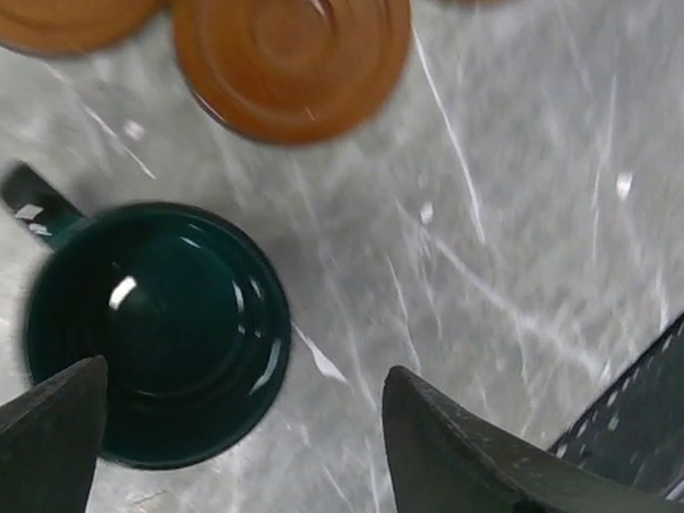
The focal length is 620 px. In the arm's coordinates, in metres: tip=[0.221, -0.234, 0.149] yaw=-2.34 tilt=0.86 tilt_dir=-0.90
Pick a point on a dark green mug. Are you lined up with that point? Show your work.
Dark green mug: at (160, 288)
Where the gripper would land if lowered straight down: (213, 334)
Offset right in the picture: about -0.024 m
Offset up in the picture: about 0.021 m
Picture right, in the arm's axes = (cos(yaw), sin(yaw)) = (cos(-2.34), sin(-2.34)) = (-0.696, -0.718)
Picture up, in the arm's axes = (-sin(yaw), cos(yaw)) = (0.718, -0.696)
Move = offset right * picture right + offset up * picture up = -0.024 * (-0.696, -0.718) + 0.021 * (0.718, -0.696) = (0.032, 0.003) m
Target = tip + move = (0.221, -0.234) + (0.032, 0.003) = (0.253, -0.231) m
Length of the move = sqrt(0.032^2 + 0.003^2) = 0.032 m
Lined up (within 0.02 m)? 0.032 >= 0.02, so no
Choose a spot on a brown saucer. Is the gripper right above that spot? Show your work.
Brown saucer: at (289, 8)
Where the gripper would land if lowered straight down: (213, 334)
Offset right in the picture: about 0.032 m
Offset up in the picture: about 0.147 m
Picture right, in the arm's axes = (cos(yaw), sin(yaw)) = (cos(-2.34), sin(-2.34)) = (-0.696, -0.718)
Picture up, in the arm's axes = (-sin(yaw), cos(yaw)) = (0.718, -0.696)
Move = offset right * picture right + offset up * picture up = 0.032 * (-0.696, -0.718) + 0.147 * (0.718, -0.696) = (0.083, -0.125) m
Target = tip + move = (0.221, -0.234) + (0.083, -0.125) = (0.304, -0.359) m
Length of the move = sqrt(0.083^2 + (-0.125)^2) = 0.150 m
Lined up (within 0.02 m)? 0.150 >= 0.02, so no
